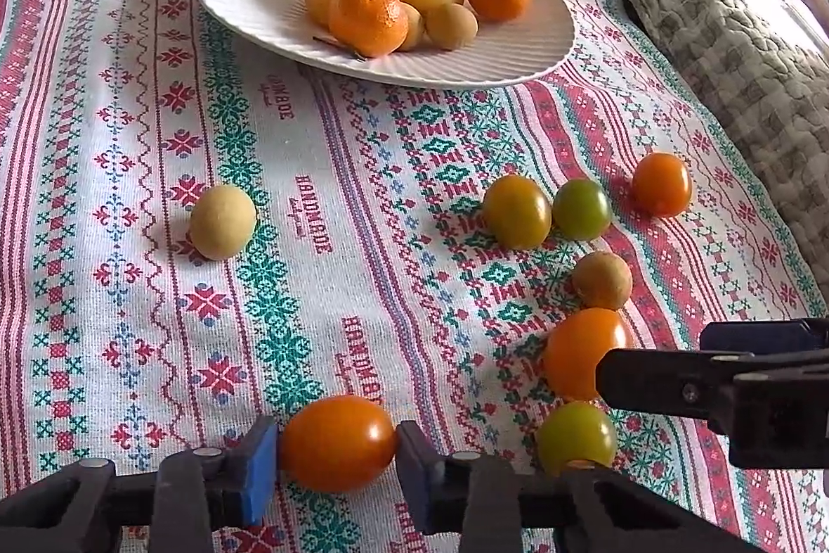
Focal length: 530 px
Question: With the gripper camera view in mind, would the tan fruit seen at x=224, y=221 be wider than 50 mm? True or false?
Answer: False

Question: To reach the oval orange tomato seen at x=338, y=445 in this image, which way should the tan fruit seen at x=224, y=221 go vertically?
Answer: down

